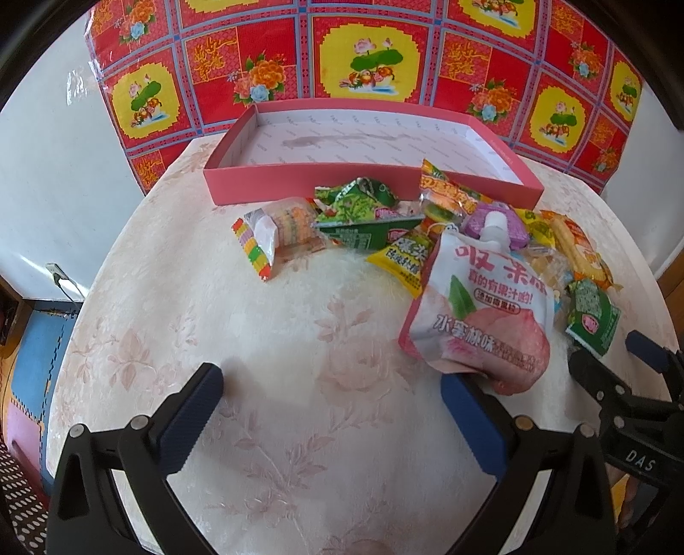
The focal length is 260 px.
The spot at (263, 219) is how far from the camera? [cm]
Its depth is about 14.1 cm.
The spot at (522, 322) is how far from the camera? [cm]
Its depth is about 9.2 cm.
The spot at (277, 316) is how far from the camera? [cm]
Its depth is about 12.9 cm.
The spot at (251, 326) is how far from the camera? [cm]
Its depth is about 12.5 cm.
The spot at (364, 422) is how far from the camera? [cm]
Its depth is about 10.0 cm.
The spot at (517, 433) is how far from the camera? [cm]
Its depth is about 5.6 cm.
